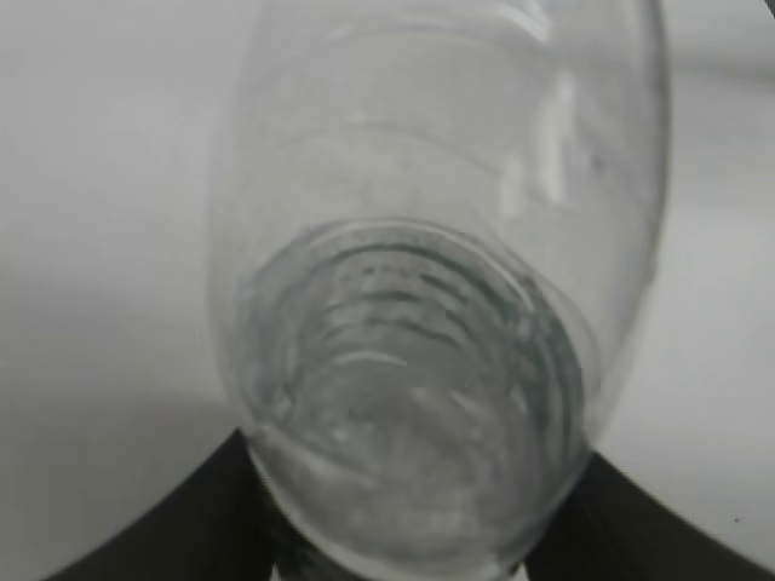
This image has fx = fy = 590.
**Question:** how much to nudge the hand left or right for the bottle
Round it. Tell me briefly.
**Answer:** Lining my fingers up with the bottle takes a sideways move of 1 centimeter right.

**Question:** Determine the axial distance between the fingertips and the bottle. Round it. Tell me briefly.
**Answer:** Looking down the gripper's axis, the fingertips are behind the bottle by 9 centimeters.

